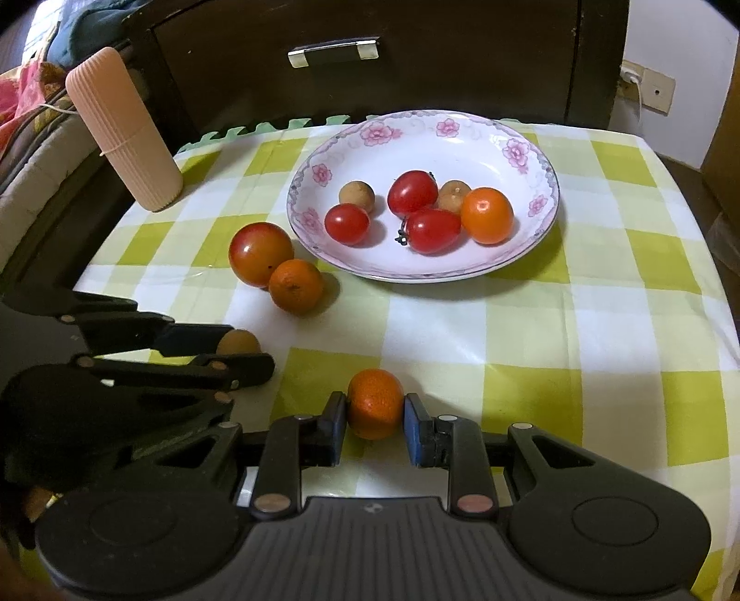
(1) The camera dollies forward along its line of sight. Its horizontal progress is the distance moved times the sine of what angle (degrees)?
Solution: 33 deg
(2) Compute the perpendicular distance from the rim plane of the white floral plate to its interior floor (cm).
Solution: 2.9 cm
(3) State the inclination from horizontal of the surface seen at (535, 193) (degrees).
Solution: 50 deg
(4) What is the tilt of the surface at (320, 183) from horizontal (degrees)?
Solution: 46 deg
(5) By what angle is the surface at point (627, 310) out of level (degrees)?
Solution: 0 deg
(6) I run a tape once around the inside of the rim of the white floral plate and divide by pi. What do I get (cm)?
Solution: 17.6 cm
